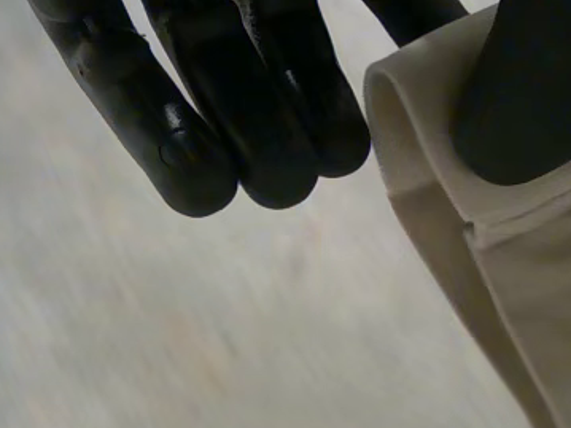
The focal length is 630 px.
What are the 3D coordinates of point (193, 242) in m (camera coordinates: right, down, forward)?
(-0.096, 0.030, 0.674)

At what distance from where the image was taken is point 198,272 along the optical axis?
66.6 cm

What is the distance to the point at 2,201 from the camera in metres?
0.74

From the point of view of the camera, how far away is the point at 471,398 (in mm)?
580

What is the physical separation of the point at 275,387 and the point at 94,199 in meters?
0.29

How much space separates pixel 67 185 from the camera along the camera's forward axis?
0.72m

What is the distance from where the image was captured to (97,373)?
0.67 meters

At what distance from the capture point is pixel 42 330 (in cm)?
69.5

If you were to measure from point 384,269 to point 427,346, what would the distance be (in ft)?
0.28

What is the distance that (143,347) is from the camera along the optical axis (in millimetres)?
664

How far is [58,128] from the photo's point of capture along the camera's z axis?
737mm

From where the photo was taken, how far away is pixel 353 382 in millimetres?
607

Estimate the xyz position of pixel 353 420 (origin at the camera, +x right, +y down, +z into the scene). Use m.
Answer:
(0.067, 0.200, 0.600)

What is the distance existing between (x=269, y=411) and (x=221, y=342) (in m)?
0.08

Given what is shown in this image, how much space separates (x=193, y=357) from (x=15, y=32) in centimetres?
44.7

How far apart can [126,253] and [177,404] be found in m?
0.17

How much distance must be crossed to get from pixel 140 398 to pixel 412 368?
279 millimetres

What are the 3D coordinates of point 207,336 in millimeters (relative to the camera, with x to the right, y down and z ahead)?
(-79, 126, 650)
